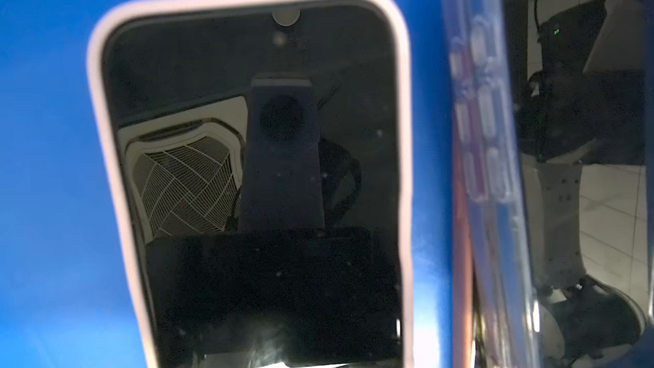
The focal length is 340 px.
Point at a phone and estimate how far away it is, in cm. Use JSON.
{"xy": [250, 89], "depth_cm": 9.5}
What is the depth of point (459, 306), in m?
0.119
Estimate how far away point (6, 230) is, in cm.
10.7
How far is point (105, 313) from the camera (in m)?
0.115
